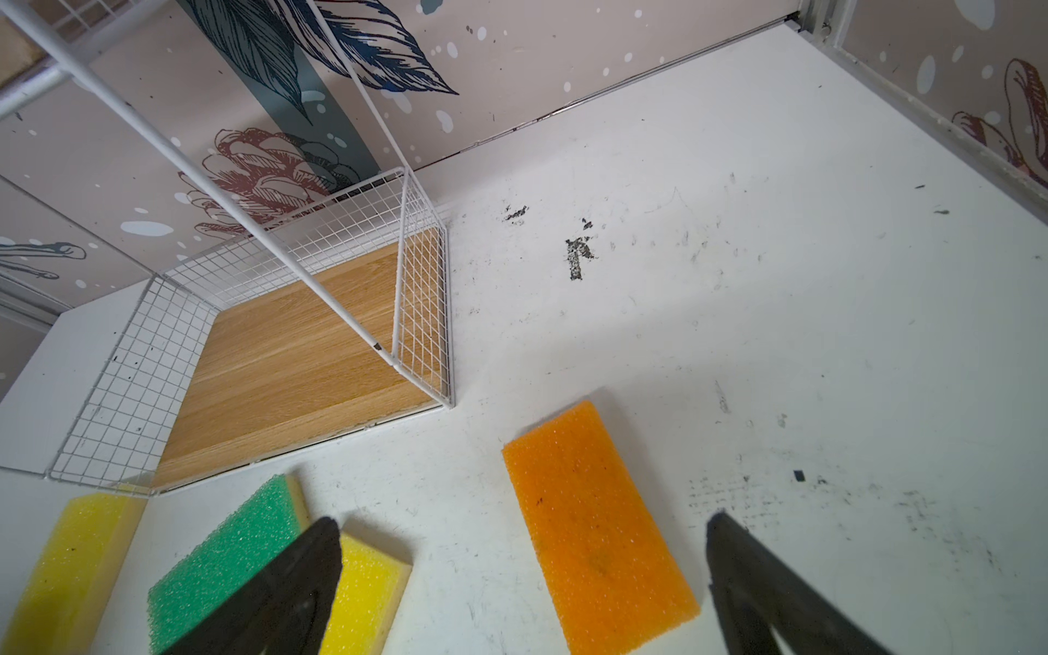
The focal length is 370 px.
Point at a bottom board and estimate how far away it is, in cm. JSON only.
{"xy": [289, 383], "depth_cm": 34.3}
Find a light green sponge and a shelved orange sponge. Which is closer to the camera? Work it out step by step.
Light green sponge: at (267, 522), depth: about 27.1 cm
Shelved orange sponge: at (620, 592), depth: about 18.9 cm
Comparison: 18.9 < 27.1
Answer: shelved orange sponge
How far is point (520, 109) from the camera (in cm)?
48.6
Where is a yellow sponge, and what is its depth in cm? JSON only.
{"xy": [85, 583], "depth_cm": 29.8}
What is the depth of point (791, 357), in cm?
23.8
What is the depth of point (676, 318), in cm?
27.6
